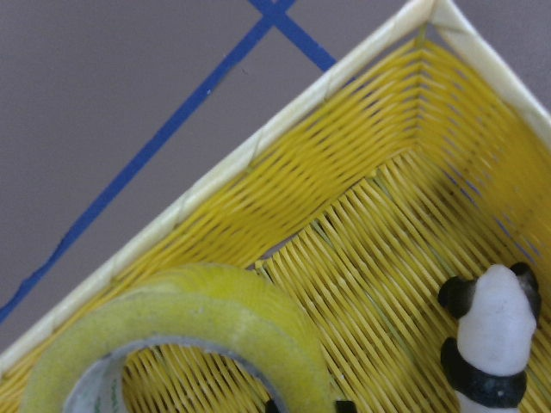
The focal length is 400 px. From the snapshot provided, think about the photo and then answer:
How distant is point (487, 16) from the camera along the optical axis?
22.3 centimetres

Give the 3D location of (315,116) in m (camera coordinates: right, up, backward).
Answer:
(0.018, 0.041, -0.182)

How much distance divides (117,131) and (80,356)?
19.3cm

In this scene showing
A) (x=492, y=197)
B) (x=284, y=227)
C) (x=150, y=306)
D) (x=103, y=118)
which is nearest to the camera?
(x=150, y=306)

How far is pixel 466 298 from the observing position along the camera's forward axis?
18.3 centimetres

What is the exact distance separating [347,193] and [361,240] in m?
0.028

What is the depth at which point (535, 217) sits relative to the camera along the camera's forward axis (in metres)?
0.180

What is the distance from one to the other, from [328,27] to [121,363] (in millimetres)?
216

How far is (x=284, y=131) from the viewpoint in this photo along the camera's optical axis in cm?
18.1

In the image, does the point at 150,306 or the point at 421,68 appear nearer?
the point at 150,306

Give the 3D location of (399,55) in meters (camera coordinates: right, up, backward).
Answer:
(0.055, 0.067, -0.179)

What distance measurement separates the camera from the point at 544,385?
0.651ft

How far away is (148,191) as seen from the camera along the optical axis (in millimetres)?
271

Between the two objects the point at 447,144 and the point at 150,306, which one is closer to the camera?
the point at 150,306

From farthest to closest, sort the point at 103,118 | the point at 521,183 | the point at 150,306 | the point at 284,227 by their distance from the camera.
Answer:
the point at 103,118 > the point at 284,227 > the point at 521,183 > the point at 150,306

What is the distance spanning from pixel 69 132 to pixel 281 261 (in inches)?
7.24

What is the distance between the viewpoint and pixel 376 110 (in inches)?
7.64

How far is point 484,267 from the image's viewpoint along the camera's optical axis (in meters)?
0.212

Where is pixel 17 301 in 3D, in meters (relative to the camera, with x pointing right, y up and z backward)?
(-0.191, -0.071, -0.293)

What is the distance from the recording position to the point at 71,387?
0.125 metres

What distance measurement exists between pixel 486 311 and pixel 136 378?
207 millimetres

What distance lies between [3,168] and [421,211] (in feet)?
0.988
